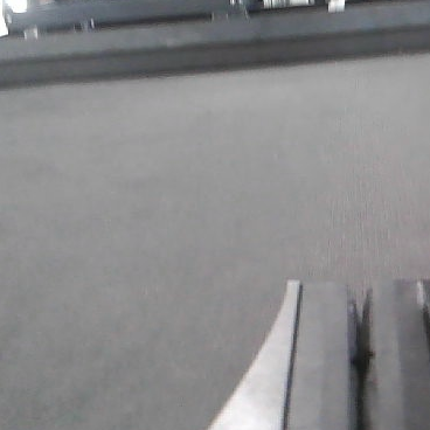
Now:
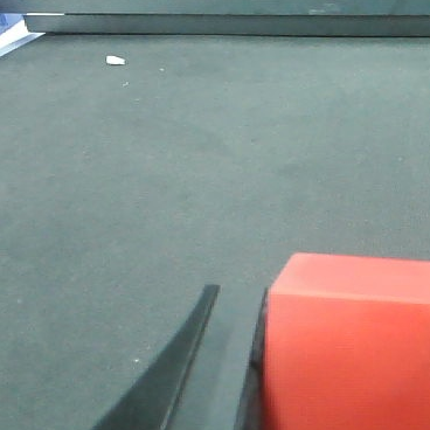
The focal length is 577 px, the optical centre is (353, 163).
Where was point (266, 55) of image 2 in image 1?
[119, 91]
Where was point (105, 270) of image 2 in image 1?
out of view
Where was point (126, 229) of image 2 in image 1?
out of view
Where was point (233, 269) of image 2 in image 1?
[54, 288]
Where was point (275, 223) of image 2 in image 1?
[118, 234]
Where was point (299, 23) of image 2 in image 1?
[157, 59]
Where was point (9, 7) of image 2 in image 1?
out of view
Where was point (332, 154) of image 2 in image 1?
[194, 163]
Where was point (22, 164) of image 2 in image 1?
out of view
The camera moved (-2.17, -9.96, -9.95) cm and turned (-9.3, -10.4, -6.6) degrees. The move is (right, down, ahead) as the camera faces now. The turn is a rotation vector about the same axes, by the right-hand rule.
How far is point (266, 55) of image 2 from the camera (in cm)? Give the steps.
Same point in image 1: (119, 91)
Lens distortion: small
Without the rotation = (119, 91) rotated by (9.3, 10.4, 6.6) degrees = (242, -21)
Disparity in y = -21 - 55 = -76 px
Pixels from centre = -21 - 163 = -184 px
Depth = (focal length * move down - pixels from centre * move ahead) / disparity = (577 * (-9.96) - (-184) * (-9.95)) / (-76) = (-5746.92 - 1830.8) / (-76) = -7577.72 / (-76) = 99.7 cm
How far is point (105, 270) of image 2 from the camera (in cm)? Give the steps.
Same point in image 1: out of view, so can't triangulate
Depth: about 54.6 cm
